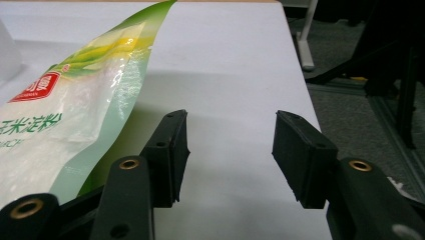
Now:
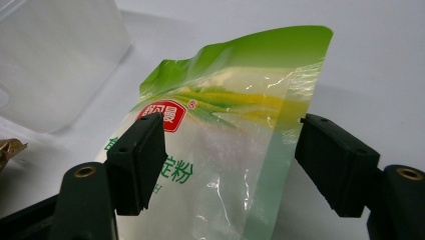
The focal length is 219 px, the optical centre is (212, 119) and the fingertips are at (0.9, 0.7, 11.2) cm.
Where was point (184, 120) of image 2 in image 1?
[58, 83]
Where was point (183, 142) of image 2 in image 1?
[55, 100]
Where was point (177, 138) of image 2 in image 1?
[50, 99]
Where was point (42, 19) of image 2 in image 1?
out of view
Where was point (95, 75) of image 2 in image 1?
out of view
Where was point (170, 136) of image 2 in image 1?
[43, 100]
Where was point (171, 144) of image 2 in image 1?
[43, 106]
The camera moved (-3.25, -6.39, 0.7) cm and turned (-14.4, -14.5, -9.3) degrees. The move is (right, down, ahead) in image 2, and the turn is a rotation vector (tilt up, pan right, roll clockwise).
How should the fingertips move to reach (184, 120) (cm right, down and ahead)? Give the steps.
Same point in image 1: (58, 83)
Lens distortion: small
With the camera's turn undone = (58, 83) rotated by (14.4, 14.5, 9.3) degrees = (132, 12)
Parallax in y = 12 - 120 = -108 px
Pixels from centre = 12 - 119 = -107 px
Depth = (focal length * move down - pixels from centre * move ahead) / parallax = (219 * (-6.39) - (-107) * 0.7) / (-108) = (-1399.41 - (-74.9)) / (-108) = -1324.51 / (-108) = 12.3 cm
Right of the camera = (x - centre x) * depth / focal length = (184 - 212) * 12.3 / 219 = -1.6 cm
Down from the camera = (y - centre y) * depth / focal length = (120 - 119) * 12.3 / 219 = 0.1 cm
From the fingertips = (right, down, depth) - fingertips = (-1.6, 0.1, 12.3) - (0.9, 0.7, 11.2) = (-2.5, -0.6, 1.1) cm
Between the fingers? maybe
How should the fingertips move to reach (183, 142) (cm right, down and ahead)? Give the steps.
Same point in image 1: (55, 100)
Lens distortion: small
With the camera's turn undone = (55, 100) rotated by (14.4, 14.5, 9.3) degrees = (129, 29)
Parallax in y = 29 - 142 = -113 px
Pixels from centre = 29 - 119 = -90 px
Depth = (focal length * move down - pixels from centre * move ahead) / parallax = (219 * (-6.39) - (-90) * 0.7) / (-113) = (-1399.41 - (-63)) / (-113) = -1336.41 / (-113) = 11.8 cm
Right of the camera = (x - centre x) * depth / focal length = (183 - 212) * 11.8 / 219 = -1.6 cm
Down from the camera = (y - centre y) * depth / focal length = (142 - 119) * 11.8 / 219 = 1.2 cm
From the fingertips = (right, down, depth) - fingertips = (-1.6, 1.2, 11.8) - (0.9, 0.7, 11.2) = (-2.5, 0.5, 0.6) cm
Between the fingers? maybe
